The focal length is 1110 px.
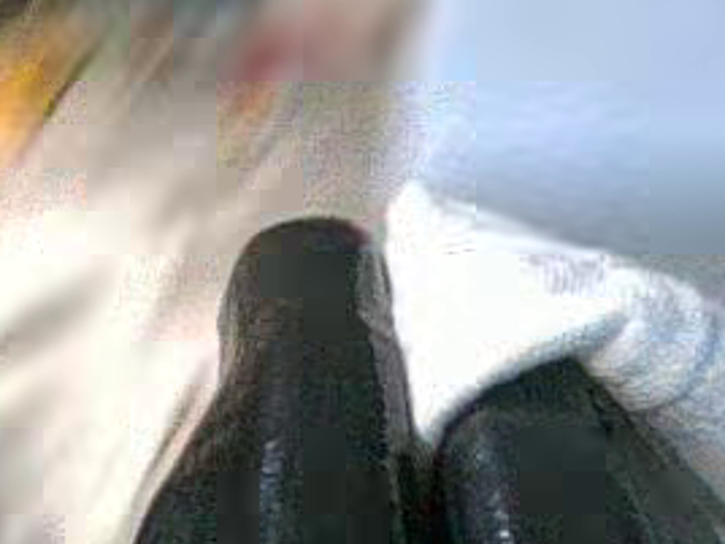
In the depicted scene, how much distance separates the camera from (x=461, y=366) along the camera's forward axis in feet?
0.228

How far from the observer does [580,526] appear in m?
0.059

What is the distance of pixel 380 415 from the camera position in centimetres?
6.7

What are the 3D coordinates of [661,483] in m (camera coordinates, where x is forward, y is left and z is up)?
(0.068, -0.018, -0.013)

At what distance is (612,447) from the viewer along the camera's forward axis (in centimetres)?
6.6

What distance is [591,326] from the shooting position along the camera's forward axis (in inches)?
2.76

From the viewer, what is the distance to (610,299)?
0.072m

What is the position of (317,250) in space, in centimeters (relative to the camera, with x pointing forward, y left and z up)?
(8.3, 0.4, 0.2)

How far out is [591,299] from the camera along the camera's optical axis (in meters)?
0.072

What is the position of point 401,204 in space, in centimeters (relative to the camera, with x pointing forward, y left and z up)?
(9.5, -0.3, 0.6)

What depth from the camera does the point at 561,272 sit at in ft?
0.248

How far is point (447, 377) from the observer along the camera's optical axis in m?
0.070
